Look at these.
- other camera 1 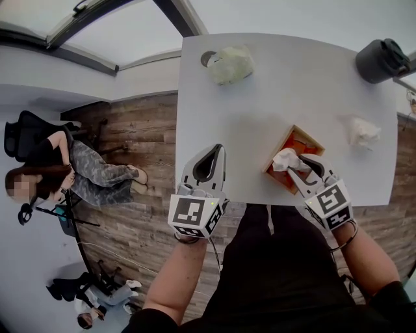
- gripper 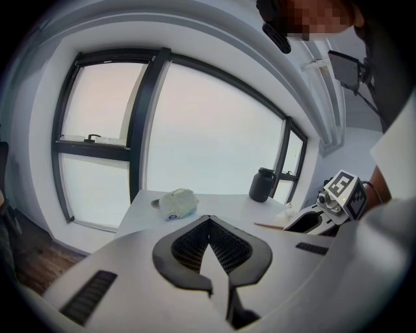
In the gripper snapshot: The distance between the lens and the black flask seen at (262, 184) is 23 inches.
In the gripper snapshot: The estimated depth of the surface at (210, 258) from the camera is 8 inches.
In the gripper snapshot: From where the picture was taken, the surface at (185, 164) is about 32 inches away.
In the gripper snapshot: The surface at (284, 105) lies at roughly 36 inches from the camera.
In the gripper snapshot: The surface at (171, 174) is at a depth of 31 inches.
